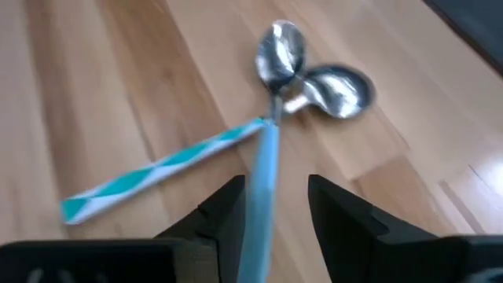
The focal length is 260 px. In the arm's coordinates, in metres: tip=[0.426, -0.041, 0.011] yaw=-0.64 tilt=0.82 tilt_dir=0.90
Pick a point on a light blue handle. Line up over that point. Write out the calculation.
Light blue handle: pixel (263, 181)
Going straight down, the gripper lands at: (276, 195)
Error right in the picture ≈ -0.007 m
Error up in the picture ≈ 0.006 m
Picture right, in the arm's axes = (cos(yaw), sin(yaw)) = (cos(-0.64), sin(-0.64)) = (0.802, -0.597)
Picture up, in the arm's axes = (-sin(yaw), cos(yaw)) = (0.597, 0.802)
Move = error right · picture right + error up · picture up = -0.007 · (0.802, -0.597) + 0.006 · (0.597, 0.802) = (-0.002, 0.009) m
Target = tip + move = (0.426, -0.041) + (-0.002, 0.009) = (0.424, -0.032) m
Length of the move = √((-0.002)² + 0.009²) = 0.009 m
Lined up before moving (within 0.02 m)? 0.009 < 0.02, so yes
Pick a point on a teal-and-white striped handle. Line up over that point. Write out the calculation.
Teal-and-white striped handle: pixel (158, 168)
Going straight down, the gripper lands at: (276, 195)
Error right in the picture ≈ -0.058 m
Error up in the picture ≈ 0.011 m
Picture right, in the arm's axes = (cos(yaw), sin(yaw)) = (cos(-0.64), sin(-0.64)) = (0.802, -0.597)
Picture up, in the arm's axes = (-sin(yaw), cos(yaw)) = (0.597, 0.802)
Move = error right · picture right + error up · picture up = -0.058 · (0.802, -0.597) + 0.011 · (0.597, 0.802) = (-0.040, 0.043) m
Target = tip + move = (0.426, -0.041) + (-0.040, 0.043) = (0.386, 0.002) m
Length of the move = √((-0.040)² + 0.043²) = 0.059 m
Lined up before moving (within 0.02 m)? 0.059 ≥ 0.02, so no
